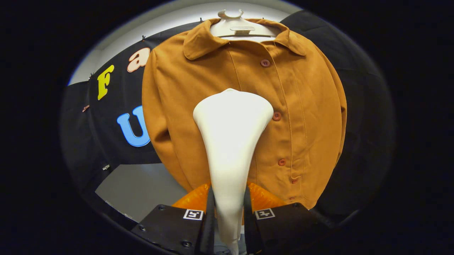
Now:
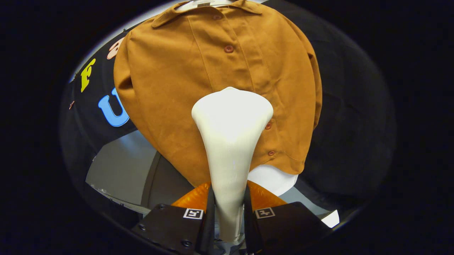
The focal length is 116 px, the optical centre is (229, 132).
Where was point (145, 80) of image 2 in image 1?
[189, 138]
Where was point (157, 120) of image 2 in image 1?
[202, 177]
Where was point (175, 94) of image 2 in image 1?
hidden
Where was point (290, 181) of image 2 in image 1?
hidden
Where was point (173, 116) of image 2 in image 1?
hidden
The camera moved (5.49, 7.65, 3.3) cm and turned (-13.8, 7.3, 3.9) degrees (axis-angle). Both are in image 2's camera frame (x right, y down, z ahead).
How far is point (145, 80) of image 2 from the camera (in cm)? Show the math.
Match in image 1: (189, 138)
Lens distortion: too large to triangulate
Depth ≈ 14.2 cm
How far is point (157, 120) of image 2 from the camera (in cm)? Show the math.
Match in image 1: (202, 177)
Lens distortion: too large to triangulate
Depth ≈ 17.7 cm
